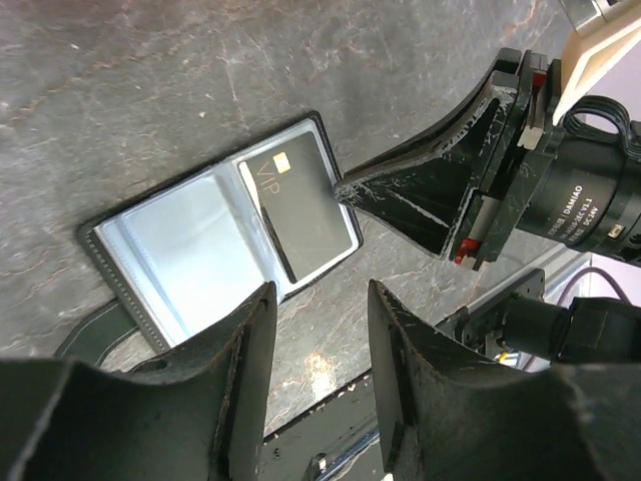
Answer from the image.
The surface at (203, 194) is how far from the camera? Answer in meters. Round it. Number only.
0.22
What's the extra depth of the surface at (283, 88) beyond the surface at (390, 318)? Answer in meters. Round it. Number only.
0.14
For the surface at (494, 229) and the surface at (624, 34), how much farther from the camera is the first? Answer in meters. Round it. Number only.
0.06
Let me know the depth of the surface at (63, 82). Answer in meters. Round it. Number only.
0.17
